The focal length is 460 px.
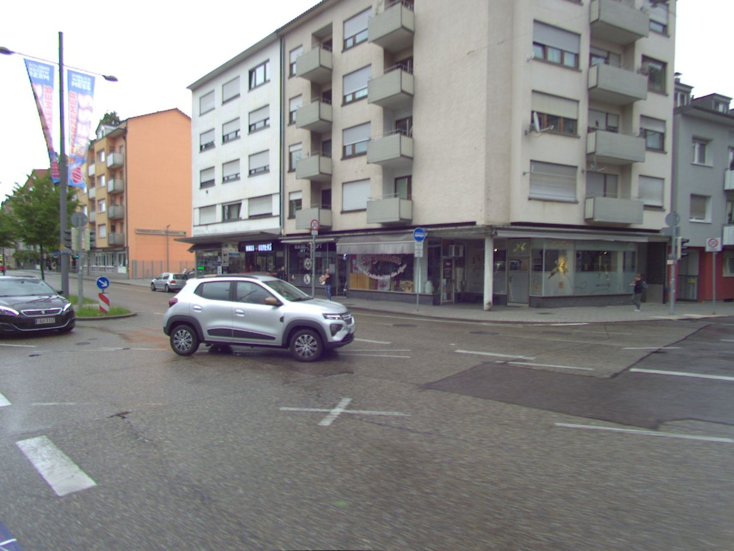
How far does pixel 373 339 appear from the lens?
36.2 feet

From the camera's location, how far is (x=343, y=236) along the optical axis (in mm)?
24748

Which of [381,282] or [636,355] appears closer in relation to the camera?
[636,355]

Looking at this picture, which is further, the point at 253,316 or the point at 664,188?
the point at 664,188

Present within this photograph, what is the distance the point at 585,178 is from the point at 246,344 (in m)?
18.8

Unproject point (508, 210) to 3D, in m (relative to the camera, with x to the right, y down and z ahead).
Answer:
(6.00, -2.70, 20.00)

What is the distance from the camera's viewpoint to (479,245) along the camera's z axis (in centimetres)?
2328

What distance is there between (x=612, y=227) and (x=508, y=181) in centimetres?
681

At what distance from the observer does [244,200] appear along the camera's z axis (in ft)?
106

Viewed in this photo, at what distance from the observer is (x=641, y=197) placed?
936 inches

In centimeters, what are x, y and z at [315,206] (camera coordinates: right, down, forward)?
(-311, -403, 2735)

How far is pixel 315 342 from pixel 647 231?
2286cm

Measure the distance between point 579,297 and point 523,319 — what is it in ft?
20.4

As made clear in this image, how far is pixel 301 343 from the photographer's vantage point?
7.82 metres

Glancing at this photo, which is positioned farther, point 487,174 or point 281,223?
point 281,223

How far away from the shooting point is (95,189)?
5378cm

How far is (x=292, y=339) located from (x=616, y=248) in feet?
68.2

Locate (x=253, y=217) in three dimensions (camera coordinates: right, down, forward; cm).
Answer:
(-806, -397, 3173)

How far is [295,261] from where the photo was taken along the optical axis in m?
29.3

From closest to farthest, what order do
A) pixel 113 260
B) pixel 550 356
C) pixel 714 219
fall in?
pixel 550 356 → pixel 714 219 → pixel 113 260

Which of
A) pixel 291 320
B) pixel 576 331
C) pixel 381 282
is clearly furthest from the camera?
pixel 381 282

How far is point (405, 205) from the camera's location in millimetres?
21510

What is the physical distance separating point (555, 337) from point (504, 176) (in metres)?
9.52
